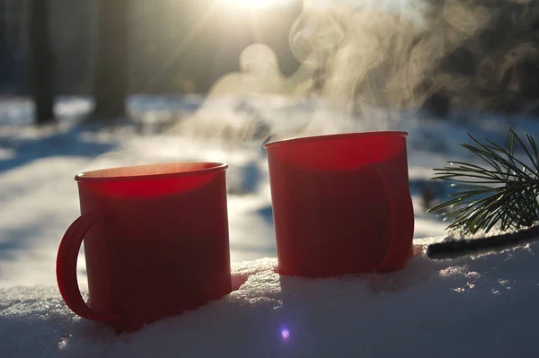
The point at (164,229) is less than 200 millimeters from camera, true? True or false?

false

Give the depth of the mug handle at (71,267) relative to the camera. Reply in plain English.

From the viewpoint of this photo, the mug handle at (71,267) is 368 millimeters away.

Depth reading at the red plastic cup at (148,243)? Reply in plain English.

The red plastic cup at (148,243) is at a depth of 378 millimeters.

Check: the mug rim at (150,176) nearer than 240 millimeters to camera? True or false?

false

Estimate the distance that separates the red plastic cup at (148,243) and the mug handle at (71,267). Reply in plain English.

From the red plastic cup at (148,243) to the mug handle at (71,267) it is 42 millimeters.

